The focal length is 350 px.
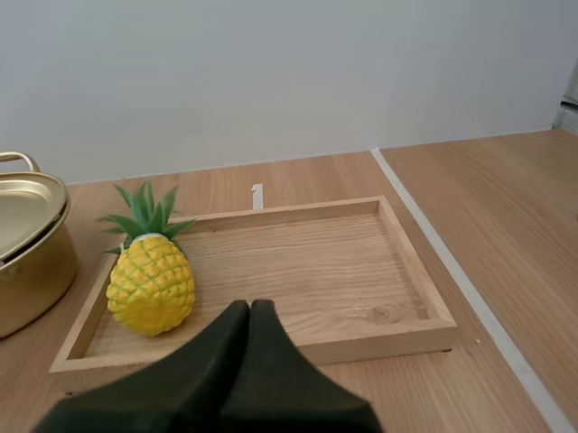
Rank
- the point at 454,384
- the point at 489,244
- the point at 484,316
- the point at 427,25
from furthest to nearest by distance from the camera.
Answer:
the point at 427,25, the point at 489,244, the point at 484,316, the point at 454,384

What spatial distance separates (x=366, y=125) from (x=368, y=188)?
0.347ft

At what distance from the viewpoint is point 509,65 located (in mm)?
433

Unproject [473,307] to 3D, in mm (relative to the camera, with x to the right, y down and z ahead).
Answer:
(135, 65, 257)

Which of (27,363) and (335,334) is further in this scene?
(27,363)

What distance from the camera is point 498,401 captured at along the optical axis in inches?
7.95

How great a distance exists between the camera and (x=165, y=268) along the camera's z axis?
0.232 meters

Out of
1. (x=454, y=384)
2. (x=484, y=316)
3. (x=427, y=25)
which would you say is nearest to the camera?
(x=454, y=384)

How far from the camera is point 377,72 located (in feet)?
1.391

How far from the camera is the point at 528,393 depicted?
20.4 centimetres

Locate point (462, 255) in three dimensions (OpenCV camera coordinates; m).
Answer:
(0.149, 0.031, 0.302)

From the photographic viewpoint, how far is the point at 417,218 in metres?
0.350

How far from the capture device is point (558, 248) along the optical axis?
0.299m

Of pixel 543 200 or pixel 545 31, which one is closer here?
pixel 543 200

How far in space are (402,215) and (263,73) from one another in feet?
0.755

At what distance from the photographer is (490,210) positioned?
351 millimetres

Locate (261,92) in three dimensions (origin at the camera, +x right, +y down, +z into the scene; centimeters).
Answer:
(-3.6, -15.6, 42.5)

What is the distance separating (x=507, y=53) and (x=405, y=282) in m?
0.344

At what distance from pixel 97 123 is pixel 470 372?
465 millimetres

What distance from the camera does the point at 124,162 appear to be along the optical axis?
18.31 inches

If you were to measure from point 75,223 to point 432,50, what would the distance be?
0.465 metres

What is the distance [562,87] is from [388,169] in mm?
261

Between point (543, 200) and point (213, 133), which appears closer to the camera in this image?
point (543, 200)
